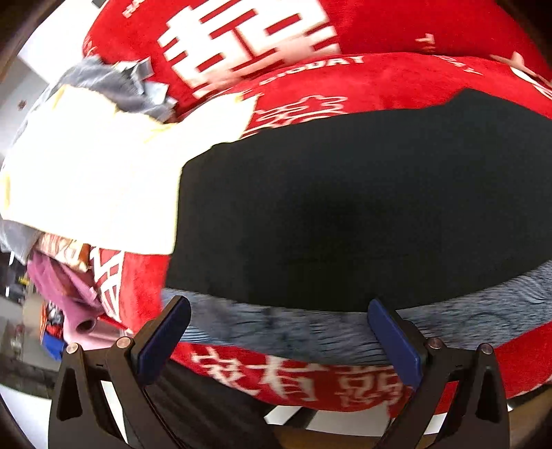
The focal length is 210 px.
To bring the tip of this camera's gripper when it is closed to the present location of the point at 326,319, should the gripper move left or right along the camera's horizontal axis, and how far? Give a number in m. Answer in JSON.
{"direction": "right", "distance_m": 0.027}

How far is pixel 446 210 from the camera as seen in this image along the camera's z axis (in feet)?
0.34

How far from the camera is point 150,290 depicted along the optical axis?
21.6 centimetres

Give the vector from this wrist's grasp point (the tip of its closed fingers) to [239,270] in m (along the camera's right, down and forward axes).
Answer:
(-0.025, -0.012, 0.005)

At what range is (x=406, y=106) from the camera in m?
0.19

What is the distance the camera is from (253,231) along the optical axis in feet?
0.46

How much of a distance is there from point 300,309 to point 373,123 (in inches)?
5.94

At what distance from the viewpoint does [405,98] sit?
7.67 inches

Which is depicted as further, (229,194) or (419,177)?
(229,194)

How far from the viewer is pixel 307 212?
133mm

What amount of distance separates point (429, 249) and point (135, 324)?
335mm

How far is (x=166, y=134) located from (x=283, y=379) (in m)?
0.45

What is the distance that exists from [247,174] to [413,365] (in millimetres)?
159

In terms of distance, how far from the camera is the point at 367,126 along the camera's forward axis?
14.5 cm

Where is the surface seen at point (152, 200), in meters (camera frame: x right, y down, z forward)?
(-0.176, -0.049, 0.261)

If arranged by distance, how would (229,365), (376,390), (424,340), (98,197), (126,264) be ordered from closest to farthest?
(424,340) → (376,390) → (229,365) → (126,264) → (98,197)

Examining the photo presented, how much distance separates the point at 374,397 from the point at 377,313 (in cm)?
9.0

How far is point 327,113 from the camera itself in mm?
217

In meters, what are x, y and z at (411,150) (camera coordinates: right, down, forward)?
(0.098, -0.062, 0.124)

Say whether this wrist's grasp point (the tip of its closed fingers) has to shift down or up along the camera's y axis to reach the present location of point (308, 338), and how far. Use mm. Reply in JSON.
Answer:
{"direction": "down", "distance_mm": 22}

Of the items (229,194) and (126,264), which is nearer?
(229,194)

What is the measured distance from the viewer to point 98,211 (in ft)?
1.07

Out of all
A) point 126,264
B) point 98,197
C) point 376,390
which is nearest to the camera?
point 376,390

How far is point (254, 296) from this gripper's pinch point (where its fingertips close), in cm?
1.5

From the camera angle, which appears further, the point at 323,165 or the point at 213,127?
the point at 213,127

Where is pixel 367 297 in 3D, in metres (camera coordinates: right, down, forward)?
(0.049, 0.034, 0.105)

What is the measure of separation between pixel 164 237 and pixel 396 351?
0.23m
